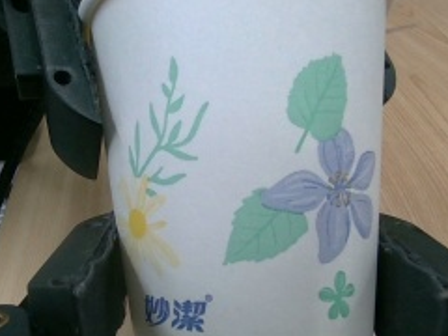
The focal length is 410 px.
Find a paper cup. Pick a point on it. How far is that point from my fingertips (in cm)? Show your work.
Where the fingertips would meet: pixel (240, 243), depth ≈ 11.2 cm
Paper cup: pixel (239, 77), depth ≈ 6.2 cm
Forward = object depth - fingertip depth = 6.2 - 11.2 = -5.0 cm
Right of the fingertips ≈ -0.4 cm
Down from the fingertips ≈ -2.8 cm
Straight-line distance = √(forward² + right² + down²) = √((-5.0)² + (-0.4)² + (-2.8)²) = 5.7 cm
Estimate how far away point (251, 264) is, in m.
0.069
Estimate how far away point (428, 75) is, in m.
0.339
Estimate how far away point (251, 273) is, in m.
0.069
